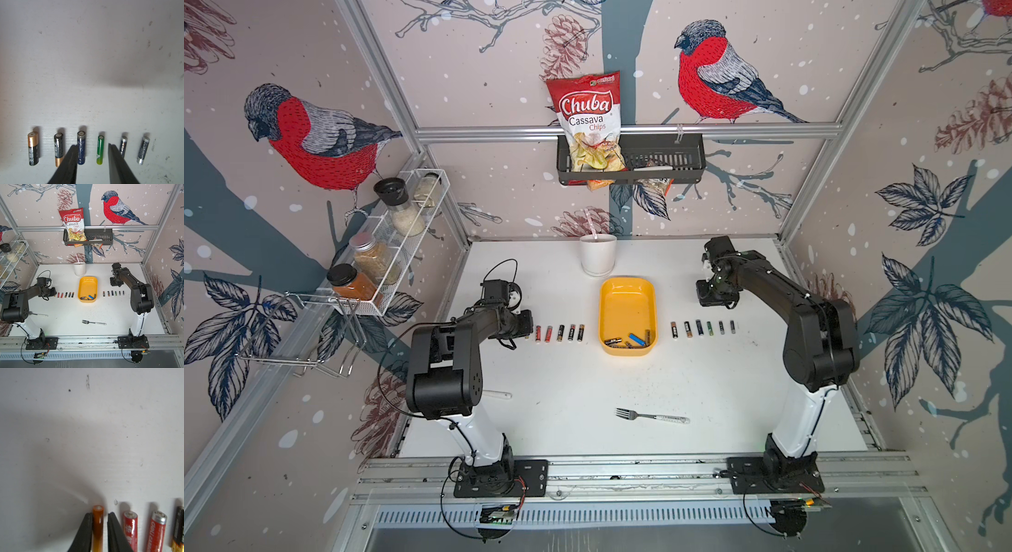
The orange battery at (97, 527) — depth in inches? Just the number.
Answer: 3.5
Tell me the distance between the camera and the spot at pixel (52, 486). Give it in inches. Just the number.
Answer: 3.6
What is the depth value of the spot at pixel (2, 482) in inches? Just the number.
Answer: 3.4
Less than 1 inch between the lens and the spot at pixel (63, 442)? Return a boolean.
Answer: false
